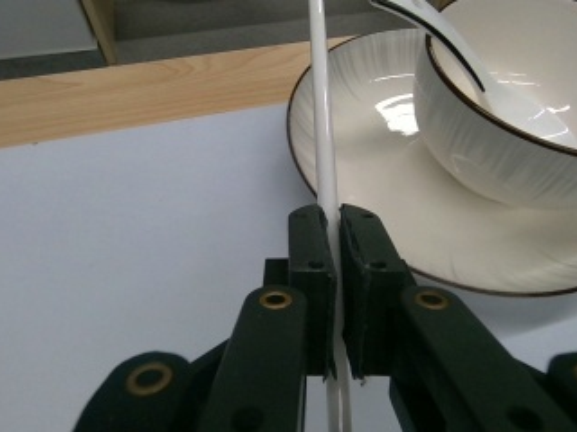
### Could you estimate how far the white chopstick seen at 321,135 is from the camera in mm? Roughly is fine.
It's roughly 132 millimetres from the lens.

### What's the camera's distance to the plate seen at 466,261 in mm? Roughly is fine.
I'd estimate 174 millimetres.

### I'd like to know the distance between the white chopstick seen at 321,135 and the point at 154,27. Answer in mm. Roughly is fine.
It comes to 1505 millimetres.

### Find the depth of the point at 154,27. Answer in mm. Roughly is fine.
1395 millimetres, roughly.

